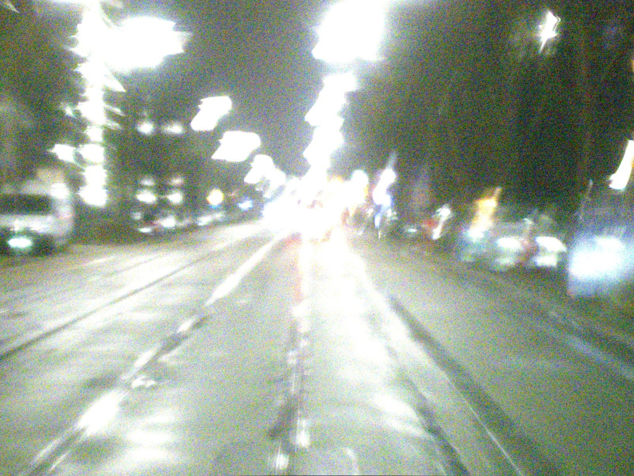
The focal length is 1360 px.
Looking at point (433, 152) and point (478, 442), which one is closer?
point (478, 442)

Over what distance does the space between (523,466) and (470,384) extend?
3.62m

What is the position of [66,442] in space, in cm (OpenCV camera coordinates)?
(-164, 133, 889)

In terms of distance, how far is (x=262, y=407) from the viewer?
10.3 meters

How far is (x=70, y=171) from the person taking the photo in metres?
51.1

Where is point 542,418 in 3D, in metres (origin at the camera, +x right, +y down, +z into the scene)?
(1.66, 1.32, 9.99)

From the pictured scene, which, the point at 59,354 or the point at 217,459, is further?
the point at 59,354

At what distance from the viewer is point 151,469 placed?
26.7ft

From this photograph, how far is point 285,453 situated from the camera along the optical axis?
8429mm

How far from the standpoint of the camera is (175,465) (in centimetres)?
823

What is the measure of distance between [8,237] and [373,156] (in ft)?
108

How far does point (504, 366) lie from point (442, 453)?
16.9 feet

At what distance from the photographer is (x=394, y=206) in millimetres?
74345

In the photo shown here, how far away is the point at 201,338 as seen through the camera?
50.3 ft

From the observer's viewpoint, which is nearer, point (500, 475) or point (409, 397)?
point (500, 475)

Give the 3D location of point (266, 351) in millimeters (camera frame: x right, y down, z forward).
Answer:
(-514, 1153, 13914)

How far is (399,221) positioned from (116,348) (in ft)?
200

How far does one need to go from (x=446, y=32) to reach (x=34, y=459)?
3820 centimetres

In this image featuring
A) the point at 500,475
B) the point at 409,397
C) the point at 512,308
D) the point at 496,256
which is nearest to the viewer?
the point at 500,475

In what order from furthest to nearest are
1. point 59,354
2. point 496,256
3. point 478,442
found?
1. point 496,256
2. point 59,354
3. point 478,442

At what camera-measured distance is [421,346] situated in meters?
14.7

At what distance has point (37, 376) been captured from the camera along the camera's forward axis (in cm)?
1245

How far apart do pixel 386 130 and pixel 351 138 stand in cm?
197
